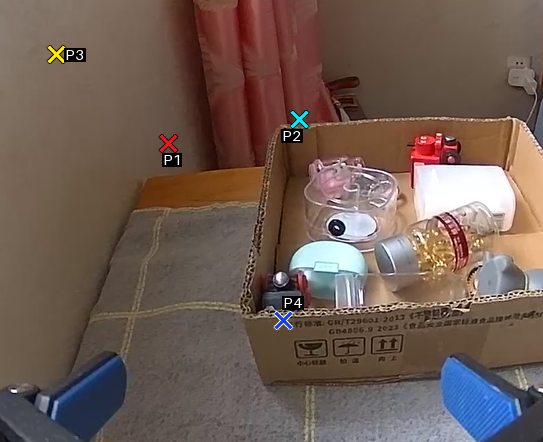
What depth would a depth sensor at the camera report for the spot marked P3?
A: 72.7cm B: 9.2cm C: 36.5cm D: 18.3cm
C: 36.5cm
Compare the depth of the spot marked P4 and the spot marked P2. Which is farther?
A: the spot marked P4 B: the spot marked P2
B: the spot marked P2
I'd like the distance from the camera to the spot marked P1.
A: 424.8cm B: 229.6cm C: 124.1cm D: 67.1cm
D: 67.1cm
